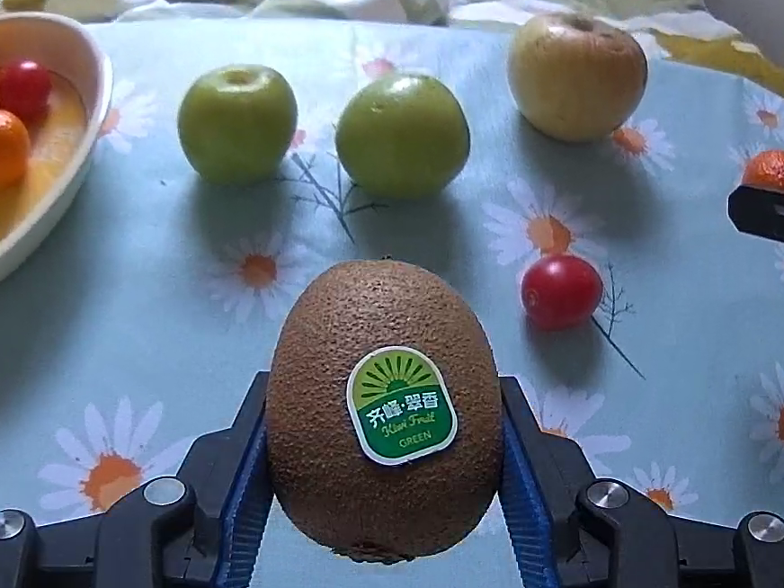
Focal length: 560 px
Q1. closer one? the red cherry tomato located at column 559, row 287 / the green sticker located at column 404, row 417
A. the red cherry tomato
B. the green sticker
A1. B

